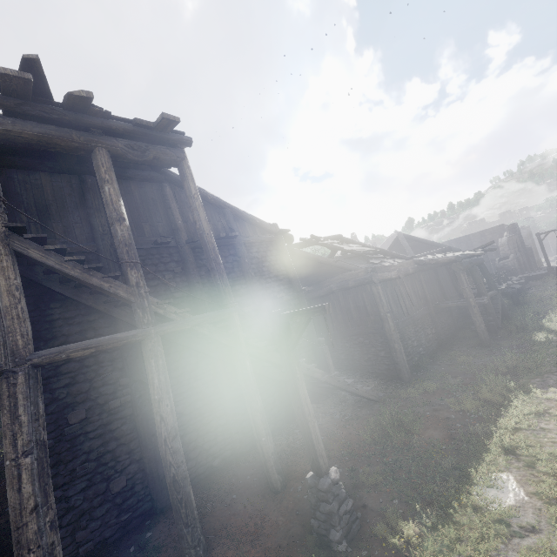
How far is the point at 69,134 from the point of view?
658 centimetres

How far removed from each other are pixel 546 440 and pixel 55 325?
499 inches

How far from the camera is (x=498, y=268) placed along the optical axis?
968 inches

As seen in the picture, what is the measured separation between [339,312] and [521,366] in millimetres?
7642

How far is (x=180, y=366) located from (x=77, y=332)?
3.03 m

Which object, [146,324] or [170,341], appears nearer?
[146,324]

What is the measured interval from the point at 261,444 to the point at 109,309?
5701 mm

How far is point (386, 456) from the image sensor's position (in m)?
7.90

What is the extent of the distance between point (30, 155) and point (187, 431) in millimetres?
9244

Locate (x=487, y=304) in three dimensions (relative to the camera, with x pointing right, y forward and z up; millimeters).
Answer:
(12178, 16203, -1494)

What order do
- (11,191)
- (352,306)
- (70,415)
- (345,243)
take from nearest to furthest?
(70,415) → (11,191) → (352,306) → (345,243)

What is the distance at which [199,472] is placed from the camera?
8.54 meters

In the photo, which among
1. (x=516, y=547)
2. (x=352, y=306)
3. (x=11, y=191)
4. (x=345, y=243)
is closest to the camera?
(x=516, y=547)

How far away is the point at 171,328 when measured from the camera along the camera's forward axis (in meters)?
6.88

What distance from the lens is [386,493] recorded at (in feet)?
21.7

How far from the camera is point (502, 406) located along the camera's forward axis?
8688 millimetres

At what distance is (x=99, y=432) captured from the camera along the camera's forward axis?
7230 millimetres

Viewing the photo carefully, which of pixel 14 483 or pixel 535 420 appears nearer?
pixel 14 483

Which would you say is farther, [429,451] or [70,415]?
[429,451]

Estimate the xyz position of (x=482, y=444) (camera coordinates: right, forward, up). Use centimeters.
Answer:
(528, 721, -429)

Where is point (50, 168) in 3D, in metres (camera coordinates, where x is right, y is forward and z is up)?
(-6.60, 8.05, 3.18)

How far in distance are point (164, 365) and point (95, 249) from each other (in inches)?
173

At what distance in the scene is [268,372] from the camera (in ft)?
35.2
